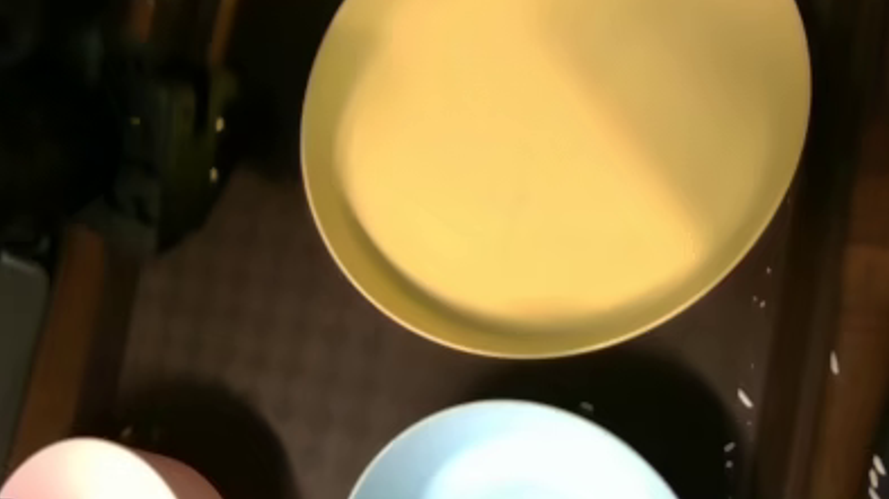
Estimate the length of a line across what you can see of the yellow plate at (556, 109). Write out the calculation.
Physical size ≈ 18.4 cm
Edges: (303, 127), (804, 127)
Size in the image = 804 - 303 = 501 px
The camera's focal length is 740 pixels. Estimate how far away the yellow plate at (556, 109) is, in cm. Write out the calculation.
Distance = focal length · physical size / size in the image = 740 · 18.4 / 501 = 27.2 cm
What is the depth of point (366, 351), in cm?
30.4
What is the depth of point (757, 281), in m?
0.251
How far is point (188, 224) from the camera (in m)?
0.269
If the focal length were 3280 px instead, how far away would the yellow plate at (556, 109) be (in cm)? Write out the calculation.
Distance = focal length · physical size / size in the image = 3280 · 18.4 / 501 = 120.5 cm
